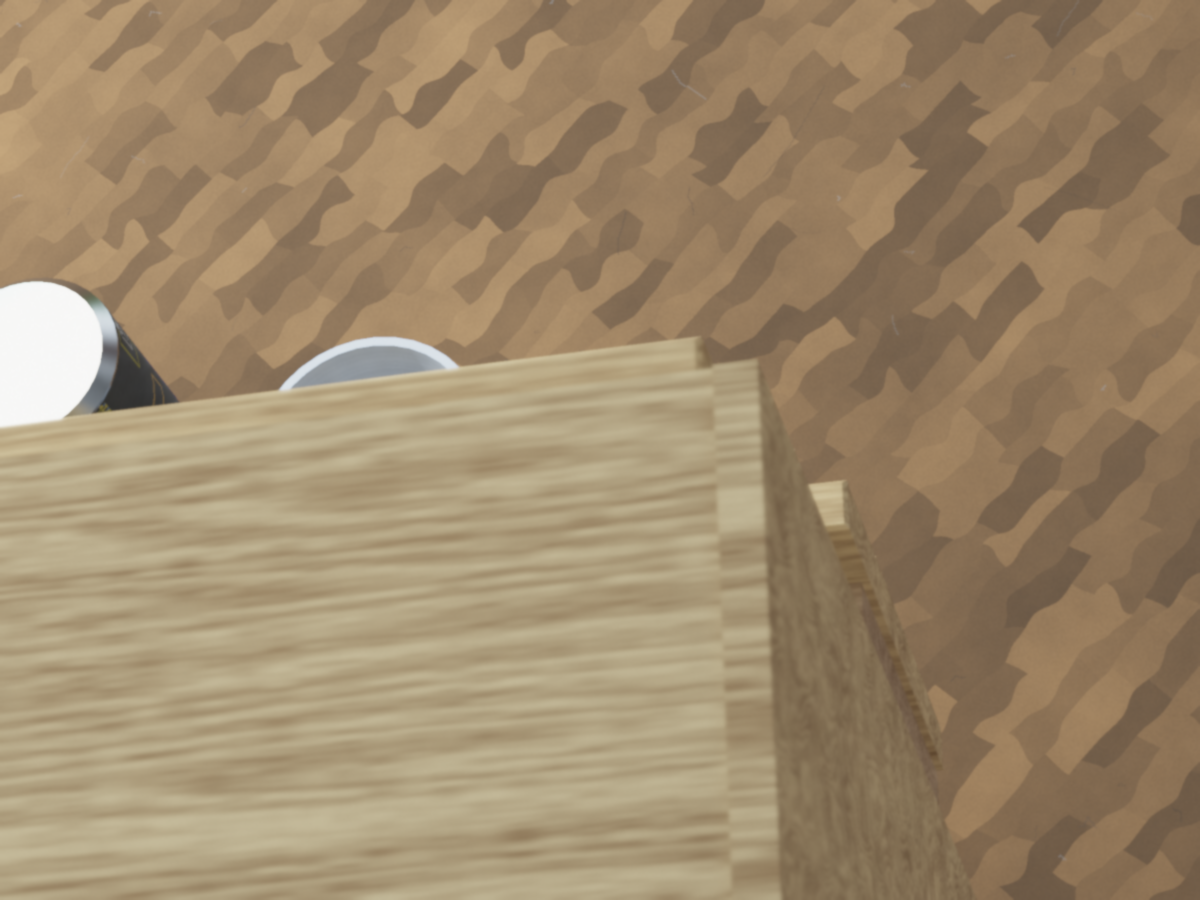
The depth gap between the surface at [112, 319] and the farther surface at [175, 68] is 18.9 centimetres.
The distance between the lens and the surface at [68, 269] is 117.3 centimetres.
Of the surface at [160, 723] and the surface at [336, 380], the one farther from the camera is the surface at [336, 380].
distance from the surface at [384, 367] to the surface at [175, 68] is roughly 22.9 centimetres
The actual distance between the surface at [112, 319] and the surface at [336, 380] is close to 7.7 centimetres.
